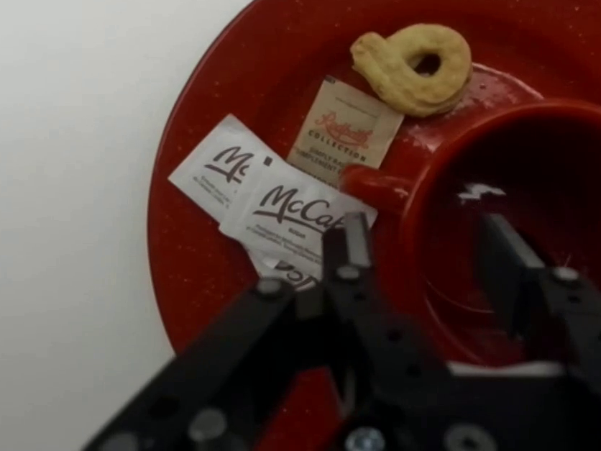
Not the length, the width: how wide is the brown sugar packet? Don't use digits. forty-one millimetres
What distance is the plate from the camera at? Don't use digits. two hundred forty-six millimetres
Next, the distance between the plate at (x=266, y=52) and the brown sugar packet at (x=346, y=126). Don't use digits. fifty-one millimetres
